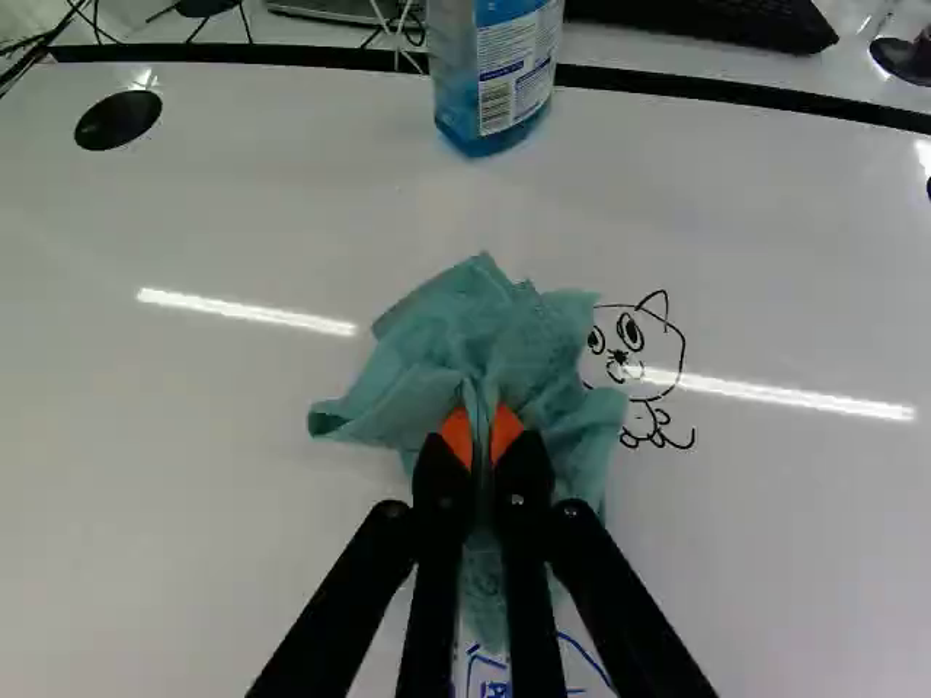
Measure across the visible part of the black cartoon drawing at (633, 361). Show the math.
Physical span ≈ 10.0 cm
Opposite edges: (628, 304), (642, 442)
Span in pixels = √((642 − 628)² + (442 − 304)²) = 139 px
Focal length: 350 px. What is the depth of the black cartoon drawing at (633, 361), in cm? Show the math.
Depth = focal length × physical span ÷ span in pixels = 350 × 10.0 ÷ 139 = 25.2 cm
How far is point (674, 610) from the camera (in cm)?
18.8
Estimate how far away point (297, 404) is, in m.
0.23
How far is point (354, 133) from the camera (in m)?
0.32
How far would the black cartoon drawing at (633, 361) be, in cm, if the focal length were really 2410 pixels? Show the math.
Depth = focal length × physical span ÷ span in pixels = 2410 × 10.0 ÷ 139 = 173.4 cm
